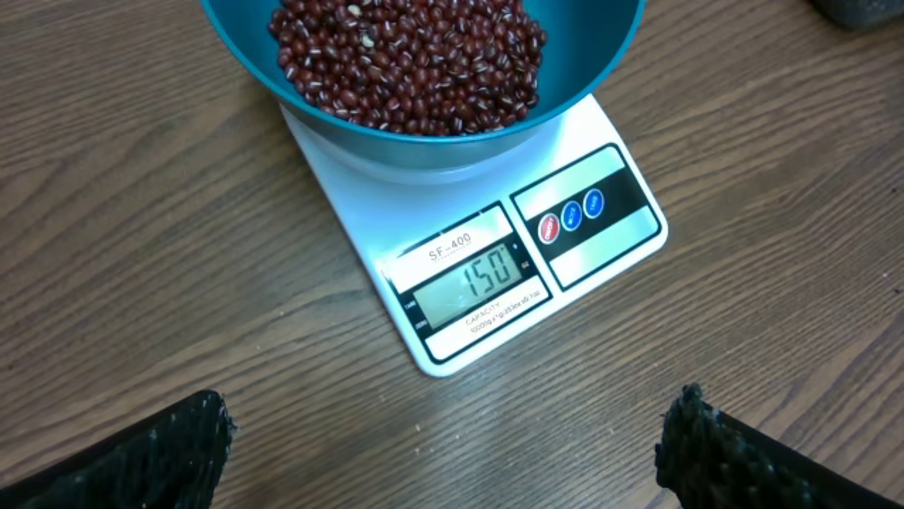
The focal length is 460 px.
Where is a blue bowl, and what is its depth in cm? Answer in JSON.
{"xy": [591, 26], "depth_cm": 20.3}
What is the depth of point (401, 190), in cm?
22.5
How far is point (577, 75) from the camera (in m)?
0.20
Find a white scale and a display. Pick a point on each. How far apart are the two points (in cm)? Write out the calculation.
White scale: pixel (490, 239), depth ≈ 22.7 cm
Display: pixel (466, 287), depth ≈ 22.3 cm
Gap in the image plane ≈ 2.6 cm
Depth gap = 22.7 - 22.3 = 0.4 cm
Distance = √(gap in the image plane² + depth gap²) = √(2.6² + 0.4²) = 2.6 cm
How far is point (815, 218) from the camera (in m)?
0.27
